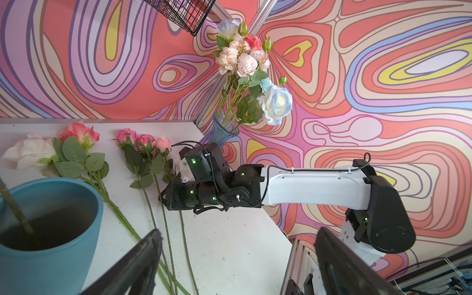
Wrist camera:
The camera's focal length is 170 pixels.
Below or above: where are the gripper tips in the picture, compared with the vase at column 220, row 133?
Below
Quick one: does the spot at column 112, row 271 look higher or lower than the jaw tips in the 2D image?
Lower
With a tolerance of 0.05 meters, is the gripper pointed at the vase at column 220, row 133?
Nope
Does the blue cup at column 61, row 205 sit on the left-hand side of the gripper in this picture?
Yep
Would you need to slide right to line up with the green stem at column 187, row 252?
Nope
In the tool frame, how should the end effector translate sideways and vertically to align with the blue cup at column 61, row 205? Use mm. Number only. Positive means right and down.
-181, 41
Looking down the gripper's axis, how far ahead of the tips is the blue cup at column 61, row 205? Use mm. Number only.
67
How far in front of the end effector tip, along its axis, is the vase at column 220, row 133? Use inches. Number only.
16.0
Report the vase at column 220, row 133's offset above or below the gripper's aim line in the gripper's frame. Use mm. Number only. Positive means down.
110
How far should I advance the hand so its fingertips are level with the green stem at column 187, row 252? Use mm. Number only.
191
